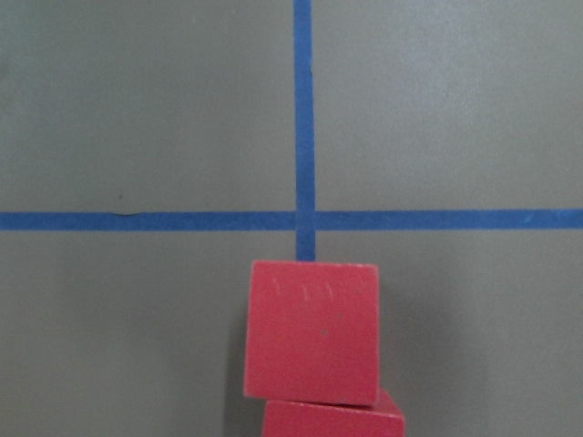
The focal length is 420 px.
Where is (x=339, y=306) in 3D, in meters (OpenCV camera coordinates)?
(0.018, 0.034, 0.158)

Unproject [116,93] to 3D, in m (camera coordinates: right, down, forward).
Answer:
(-0.098, -0.069, 0.234)

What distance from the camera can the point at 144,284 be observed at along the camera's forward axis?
0.22 meters

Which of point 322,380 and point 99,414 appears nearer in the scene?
point 322,380

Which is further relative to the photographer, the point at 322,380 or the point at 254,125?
the point at 254,125

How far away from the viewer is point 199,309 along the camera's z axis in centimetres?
21.1

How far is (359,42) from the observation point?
229mm

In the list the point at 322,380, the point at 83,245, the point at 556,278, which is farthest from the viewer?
the point at 83,245

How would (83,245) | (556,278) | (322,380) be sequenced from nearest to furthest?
(322,380)
(556,278)
(83,245)

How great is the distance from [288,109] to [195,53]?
63mm

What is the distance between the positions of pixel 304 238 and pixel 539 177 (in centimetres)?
12.1

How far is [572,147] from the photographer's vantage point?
21.1 centimetres

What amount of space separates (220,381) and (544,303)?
0.16 m

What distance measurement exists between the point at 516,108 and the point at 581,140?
0.04 metres

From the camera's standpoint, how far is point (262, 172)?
220mm

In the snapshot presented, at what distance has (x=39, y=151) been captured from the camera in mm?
232

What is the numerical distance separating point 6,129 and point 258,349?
19.5cm

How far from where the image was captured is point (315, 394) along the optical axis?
0.506 ft

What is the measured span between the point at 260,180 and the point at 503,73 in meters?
0.14

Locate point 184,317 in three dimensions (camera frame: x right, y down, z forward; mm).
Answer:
(-54, 50, 211)

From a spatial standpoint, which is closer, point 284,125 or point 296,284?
point 296,284

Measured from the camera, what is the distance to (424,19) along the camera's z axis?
0.23m

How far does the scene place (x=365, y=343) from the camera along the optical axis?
156mm
